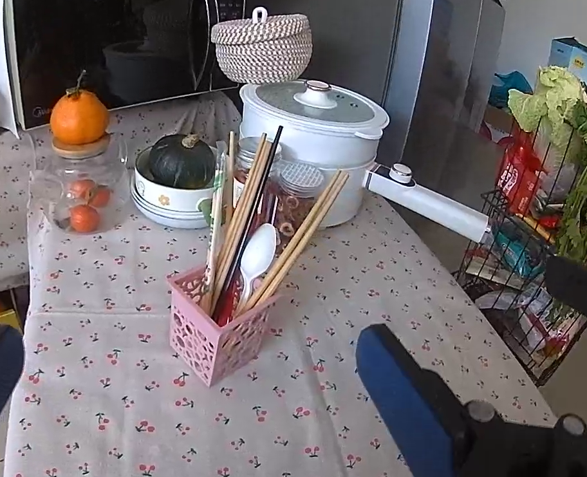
camera to point (324,208) distance pls
Report lengths in cm. Answer in a sentence.
The image puts point (324,208) at a depth of 34.0 centimeters.
What's the z-distance of point (463,384) from the camera in cm? Answer in a sentence.
From the lens, point (463,384) is about 42.5 centimeters away.
What distance separates point (46,43) from the camera in cm? Answer in a sentence.
The camera's distance to point (46,43) comes out to 43.3 centimeters.
Which one is less deep in the scene, point (348,20) or point (300,38)? Answer in a sentence.
Measured from the camera, the closer of point (348,20) and point (300,38) is point (300,38).
